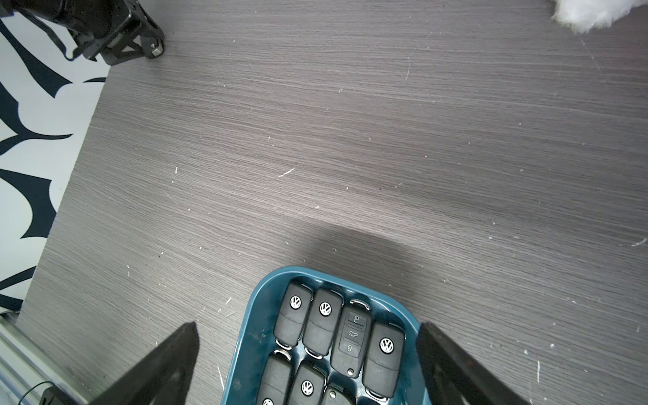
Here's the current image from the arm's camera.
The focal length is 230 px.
- Tell me the distance from the viewpoint to the car key @ (381, 365). [centimetres]
- Approximately 22 cm.
- how far is the car key @ (381, 365) off the gripper centerline, left or right (centimetres)?
- 6 cm to the right.
- How far above or below the gripper's pointing line does the car key @ (381, 365) sit in the in-hand camera (centimetres)?
- 14 cm down.
